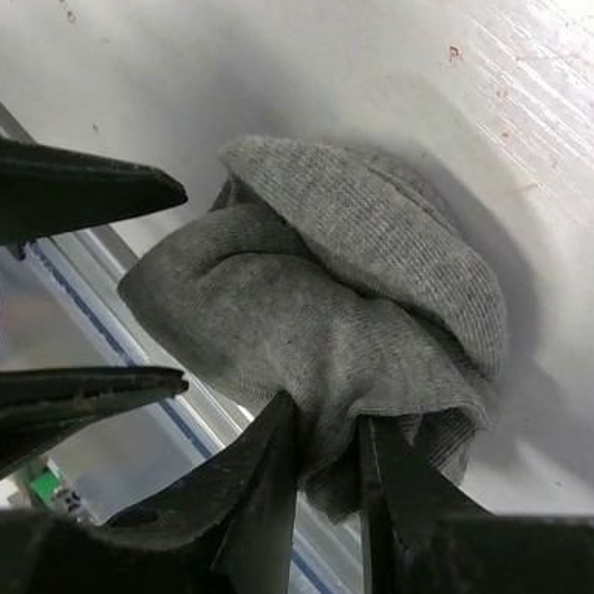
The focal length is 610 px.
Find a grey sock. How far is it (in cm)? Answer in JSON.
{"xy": [328, 283], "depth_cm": 13.9}
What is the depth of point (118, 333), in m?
0.306
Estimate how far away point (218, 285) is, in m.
0.140
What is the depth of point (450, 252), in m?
0.122
